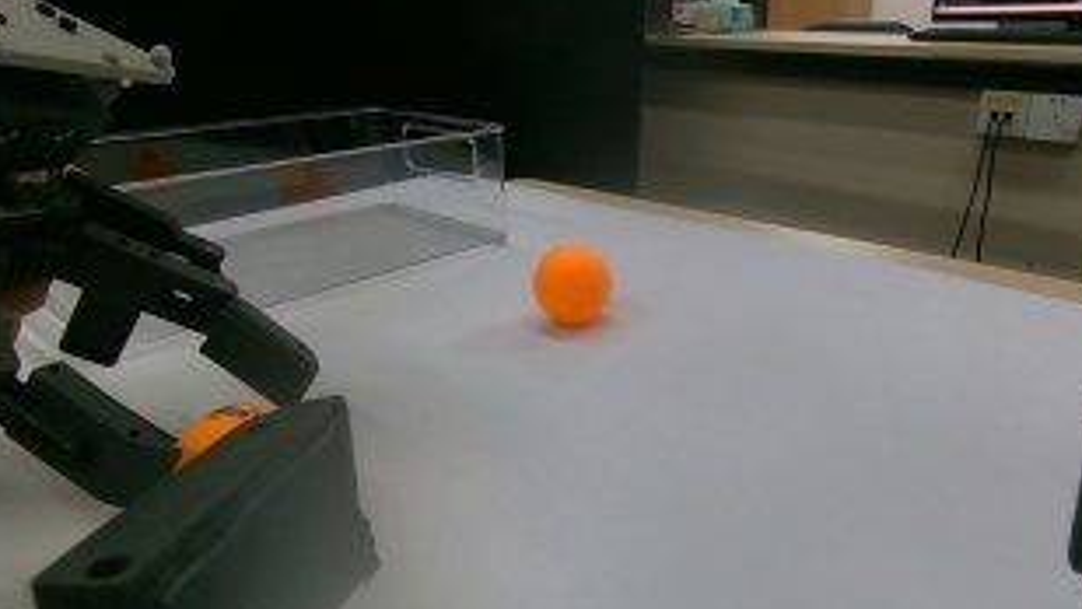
The orange ball at (x=576, y=278) measures 38 millimeters across.
In this image, the depth of the orange ball at (x=576, y=278) is roughly 370 millimeters.
